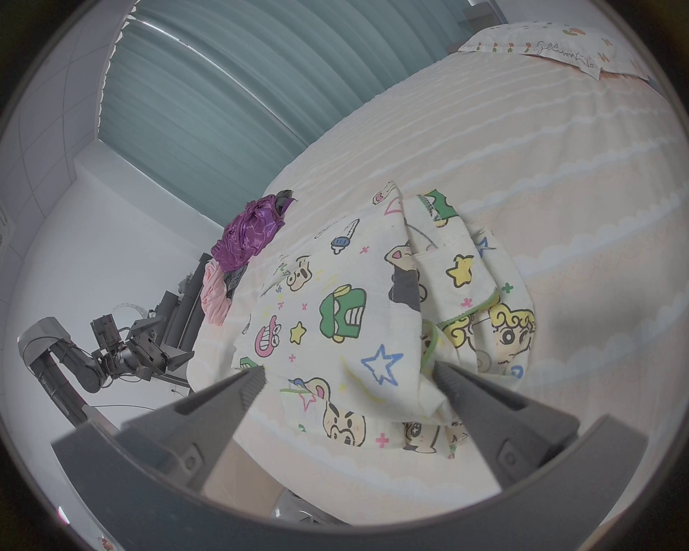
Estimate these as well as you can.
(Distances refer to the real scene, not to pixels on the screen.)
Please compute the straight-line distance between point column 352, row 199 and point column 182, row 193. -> 260.6 centimetres
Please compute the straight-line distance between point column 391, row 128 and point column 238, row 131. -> 155.4 centimetres
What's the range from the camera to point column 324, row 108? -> 107.6 centimetres
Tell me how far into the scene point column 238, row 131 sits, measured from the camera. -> 118.7 centimetres
